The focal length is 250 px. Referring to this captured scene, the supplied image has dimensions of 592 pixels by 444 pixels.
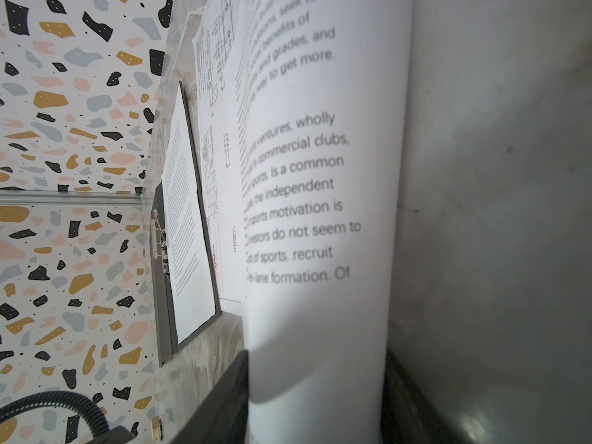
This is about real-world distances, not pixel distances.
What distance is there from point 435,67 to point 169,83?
497 mm

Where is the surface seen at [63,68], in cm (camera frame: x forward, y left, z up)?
(51.5, 44.8, 27.9)

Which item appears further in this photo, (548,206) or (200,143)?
(200,143)

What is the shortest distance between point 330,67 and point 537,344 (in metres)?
0.085

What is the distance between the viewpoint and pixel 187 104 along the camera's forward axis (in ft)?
1.122

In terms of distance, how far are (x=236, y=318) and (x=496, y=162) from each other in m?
0.203

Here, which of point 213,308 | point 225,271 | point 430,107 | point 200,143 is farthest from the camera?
point 200,143

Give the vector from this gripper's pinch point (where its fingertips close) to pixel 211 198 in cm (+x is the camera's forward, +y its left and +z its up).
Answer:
(16.6, 9.1, 7.2)

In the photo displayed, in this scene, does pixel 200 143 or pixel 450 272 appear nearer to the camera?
pixel 450 272

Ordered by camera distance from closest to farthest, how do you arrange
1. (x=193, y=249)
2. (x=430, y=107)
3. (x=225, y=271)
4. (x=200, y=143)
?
1. (x=430, y=107)
2. (x=225, y=271)
3. (x=200, y=143)
4. (x=193, y=249)

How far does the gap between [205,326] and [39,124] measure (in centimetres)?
65.4

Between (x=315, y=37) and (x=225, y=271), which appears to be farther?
(x=225, y=271)

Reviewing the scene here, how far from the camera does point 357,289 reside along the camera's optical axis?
0.066 meters

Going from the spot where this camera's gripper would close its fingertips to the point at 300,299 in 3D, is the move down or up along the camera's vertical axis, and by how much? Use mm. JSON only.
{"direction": "up", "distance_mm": 30}

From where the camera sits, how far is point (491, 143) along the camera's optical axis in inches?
2.53

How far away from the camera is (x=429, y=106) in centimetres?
7.8

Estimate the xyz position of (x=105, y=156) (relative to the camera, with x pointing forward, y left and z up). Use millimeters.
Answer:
(734, 528, 172)

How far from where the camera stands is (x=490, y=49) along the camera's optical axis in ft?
0.209

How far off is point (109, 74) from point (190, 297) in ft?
1.630

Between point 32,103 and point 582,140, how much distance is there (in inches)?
32.44

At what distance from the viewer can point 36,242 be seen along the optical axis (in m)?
0.769

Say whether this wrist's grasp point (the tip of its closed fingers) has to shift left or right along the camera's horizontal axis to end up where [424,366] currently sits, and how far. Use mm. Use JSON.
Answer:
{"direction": "right", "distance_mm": 38}

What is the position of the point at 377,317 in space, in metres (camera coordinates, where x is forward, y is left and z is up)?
(0.070, -0.024, -0.025)

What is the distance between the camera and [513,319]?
0.201ft

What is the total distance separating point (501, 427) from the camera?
0.064 metres

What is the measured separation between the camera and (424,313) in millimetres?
81

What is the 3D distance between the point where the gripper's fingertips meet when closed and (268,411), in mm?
26
